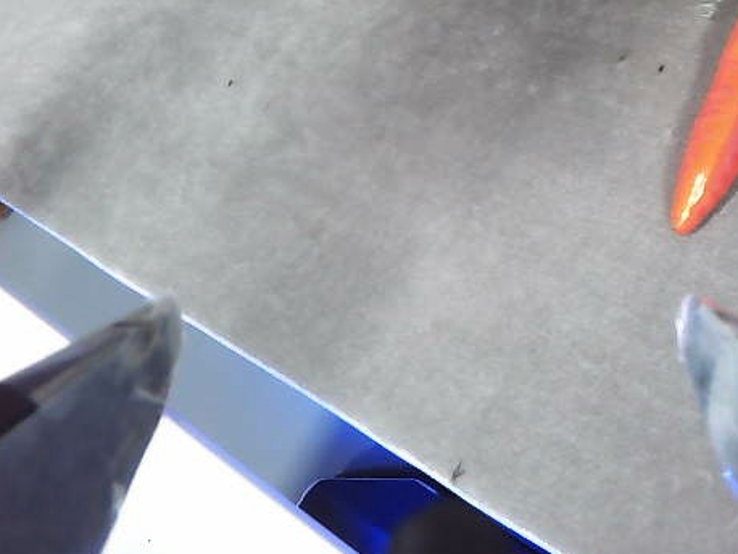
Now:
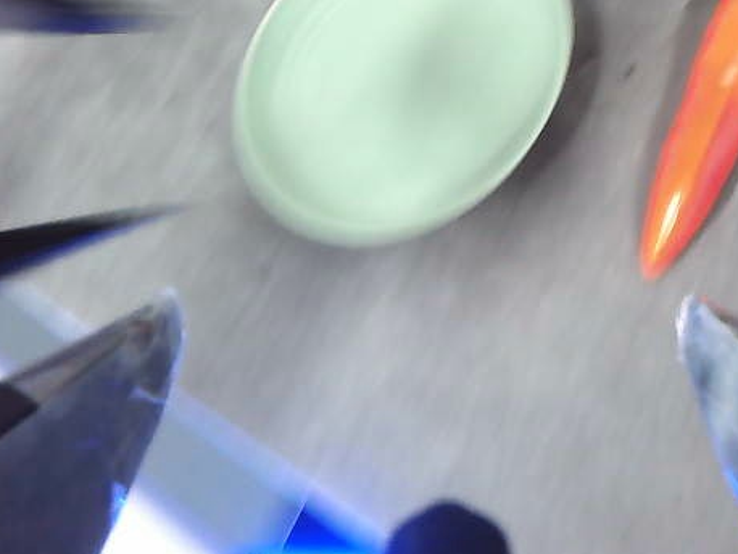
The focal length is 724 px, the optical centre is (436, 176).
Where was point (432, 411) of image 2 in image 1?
[473, 355]
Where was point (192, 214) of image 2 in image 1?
[246, 182]
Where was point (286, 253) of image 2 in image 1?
[336, 217]
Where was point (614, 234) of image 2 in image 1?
[645, 204]
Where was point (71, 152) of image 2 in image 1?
[129, 125]
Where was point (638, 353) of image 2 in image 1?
[666, 305]
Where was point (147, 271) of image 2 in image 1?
[200, 231]
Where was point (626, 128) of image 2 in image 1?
[656, 114]
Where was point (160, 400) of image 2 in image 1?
on the gripper
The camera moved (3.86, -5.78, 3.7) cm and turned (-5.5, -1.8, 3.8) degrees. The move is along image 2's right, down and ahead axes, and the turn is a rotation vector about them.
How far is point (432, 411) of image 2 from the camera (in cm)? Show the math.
In image 1: (473, 355)
Lens distortion: small
Corrected for the turn = (473, 355) rotated by (5.5, 1.8, -3.8) degrees = (504, 280)
Parallax in y = 280 - 411 = -131 px
Pixels from centre = 280 - 176 = 104 px
Depth = (focal length * move down - pixels from centre * move ahead) / parallax = (724 * (-5.78) - 104 * 3.7) / (-131) = (-4184.72 - 384.8) / (-131) = -4569.52 / (-131) = 34.9 cm
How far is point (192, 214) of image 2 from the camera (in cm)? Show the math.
In image 1: (246, 182)
Lens distortion: small
Corrected for the turn = (246, 182) rotated by (5.5, 1.8, -3.8) degrees = (268, 124)
Parallax in y = 124 - 214 = -90 px
Pixels from centre = 124 - 176 = -52 px
Depth = (focal length * move down - pixels from centre * move ahead) / parallax = (724 * (-5.78) - (-52) * 3.7) / (-90) = (-4184.72 - (-192.4)) / (-90) = -3992.32 / (-90) = 44.4 cm
